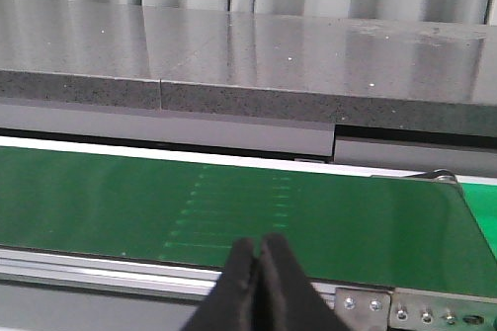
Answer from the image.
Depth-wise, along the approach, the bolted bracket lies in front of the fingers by 152mm.
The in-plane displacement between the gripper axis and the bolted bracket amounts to 64mm to the right and 136mm down.
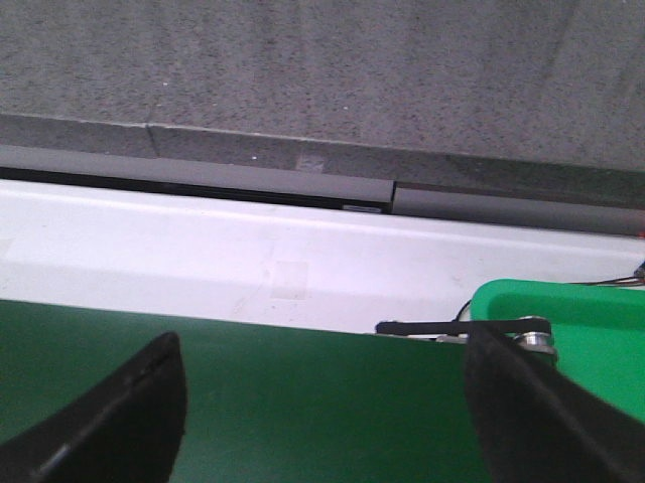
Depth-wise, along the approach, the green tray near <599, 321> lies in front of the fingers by 262mm.
